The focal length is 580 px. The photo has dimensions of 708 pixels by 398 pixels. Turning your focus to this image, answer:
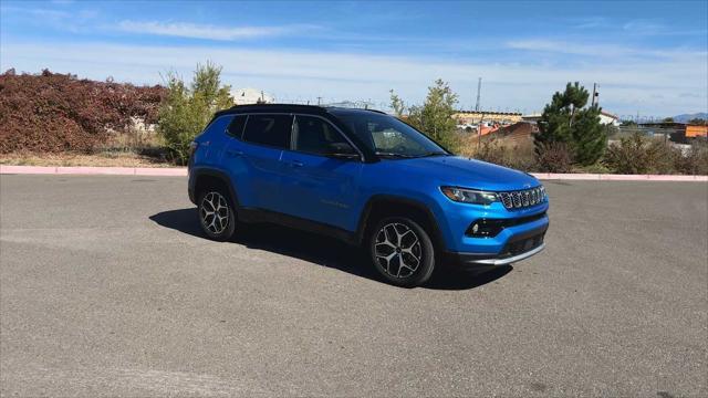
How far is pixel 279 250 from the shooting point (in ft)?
22.3

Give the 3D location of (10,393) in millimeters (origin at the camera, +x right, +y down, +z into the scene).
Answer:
(-2005, 1133, 3369)

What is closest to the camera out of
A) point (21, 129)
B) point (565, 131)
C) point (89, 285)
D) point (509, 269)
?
point (89, 285)

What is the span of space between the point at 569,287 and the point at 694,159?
18917 mm

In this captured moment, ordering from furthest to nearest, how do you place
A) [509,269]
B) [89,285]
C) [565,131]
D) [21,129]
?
[565,131], [21,129], [509,269], [89,285]

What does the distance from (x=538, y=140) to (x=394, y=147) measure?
15129 mm

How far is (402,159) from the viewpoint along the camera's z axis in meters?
5.69

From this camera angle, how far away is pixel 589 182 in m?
16.7

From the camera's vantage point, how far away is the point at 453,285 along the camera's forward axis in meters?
5.68

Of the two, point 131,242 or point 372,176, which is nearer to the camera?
point 372,176

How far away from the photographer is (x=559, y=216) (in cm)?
1029

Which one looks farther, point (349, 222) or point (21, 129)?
point (21, 129)

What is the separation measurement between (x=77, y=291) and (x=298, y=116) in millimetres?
2817

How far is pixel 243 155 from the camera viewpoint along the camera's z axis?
6.67 meters

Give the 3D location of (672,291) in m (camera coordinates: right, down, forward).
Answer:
(3.19, 0.93, 5.79)

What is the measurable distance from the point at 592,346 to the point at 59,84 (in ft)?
52.5

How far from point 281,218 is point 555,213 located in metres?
6.12

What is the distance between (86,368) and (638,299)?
4.76 metres

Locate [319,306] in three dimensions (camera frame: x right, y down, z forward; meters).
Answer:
(-0.30, 0.92, 4.93)

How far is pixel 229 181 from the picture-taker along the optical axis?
22.3 ft

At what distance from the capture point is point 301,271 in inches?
235

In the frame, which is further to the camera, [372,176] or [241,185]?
[241,185]

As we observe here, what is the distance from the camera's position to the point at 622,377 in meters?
3.77
